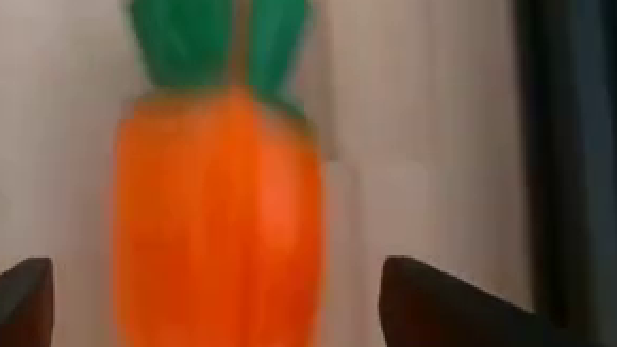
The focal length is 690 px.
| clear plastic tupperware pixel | No clear plastic tupperware visible. |
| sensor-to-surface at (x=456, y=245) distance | 0.153 m. |
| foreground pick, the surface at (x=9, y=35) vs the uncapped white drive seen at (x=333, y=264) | No uncapped white drive in this image. |
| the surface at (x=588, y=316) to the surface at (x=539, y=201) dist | 0.024 m. |
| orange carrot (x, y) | (x=218, y=301) |
